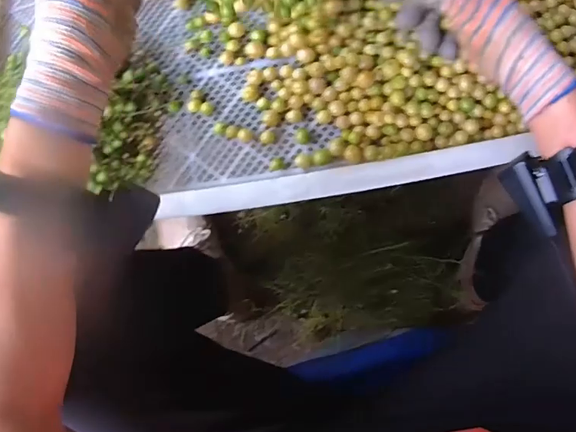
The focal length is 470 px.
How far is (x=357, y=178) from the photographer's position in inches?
17.13

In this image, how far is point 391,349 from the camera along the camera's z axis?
0.547 m

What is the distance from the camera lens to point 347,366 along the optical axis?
1.728ft

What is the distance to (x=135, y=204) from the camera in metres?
0.281

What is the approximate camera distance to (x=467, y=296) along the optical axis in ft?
2.076

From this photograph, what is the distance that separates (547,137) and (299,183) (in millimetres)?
229

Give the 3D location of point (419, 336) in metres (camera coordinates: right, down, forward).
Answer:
(0.166, 0.155, 0.568)

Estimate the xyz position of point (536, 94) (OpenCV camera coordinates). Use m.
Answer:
(0.174, -0.074, 0.286)

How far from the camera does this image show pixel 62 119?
0.239 metres

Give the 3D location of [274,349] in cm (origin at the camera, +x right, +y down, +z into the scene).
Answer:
(-1.8, 22.6, 77.5)

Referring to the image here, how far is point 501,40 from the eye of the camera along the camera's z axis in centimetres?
27.8

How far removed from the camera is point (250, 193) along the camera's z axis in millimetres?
445

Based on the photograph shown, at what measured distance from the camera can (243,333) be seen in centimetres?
76.2
